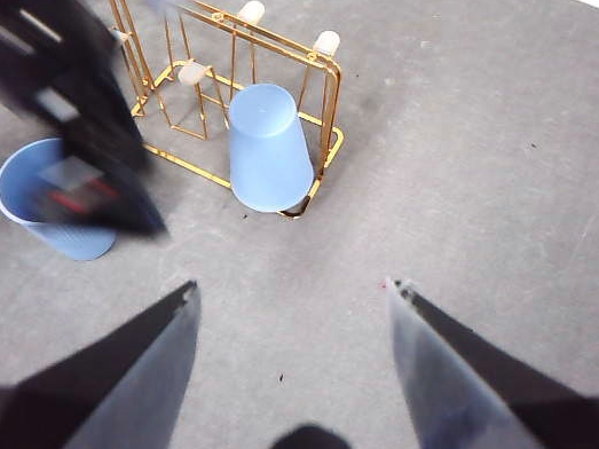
If objects are stored in an array ordered by image column, with index 0 at the left, which gets index 0: the upright cup at pixel (x=71, y=239) or the racked cup at pixel (x=267, y=151)?
the upright cup

If a pointer landed on the racked cup at pixel (x=267, y=151) when it was meant for the upright cup at pixel (x=71, y=239), which direction would correct it, right or left?
left

